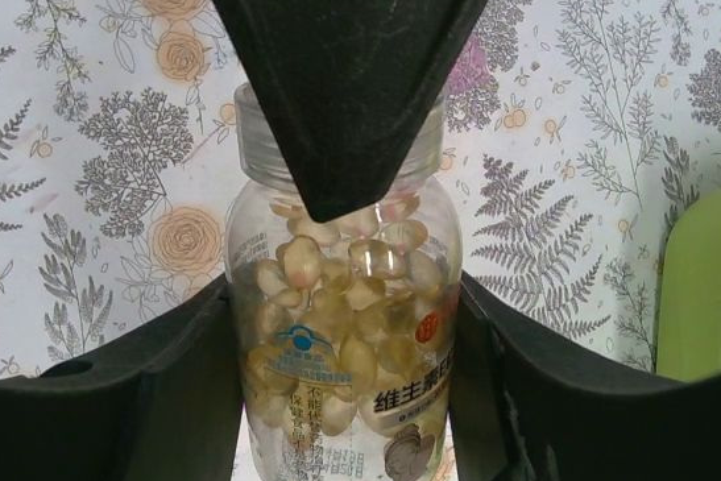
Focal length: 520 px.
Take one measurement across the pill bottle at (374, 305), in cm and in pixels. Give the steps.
Real size ≈ 4.7 cm
Opposite edges: (230, 297), (455, 311)
Apparent size = √((455 - 230)² + (311 - 297)²) = 225 px
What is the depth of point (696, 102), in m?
0.371
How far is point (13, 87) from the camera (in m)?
0.276
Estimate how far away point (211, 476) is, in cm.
9.9
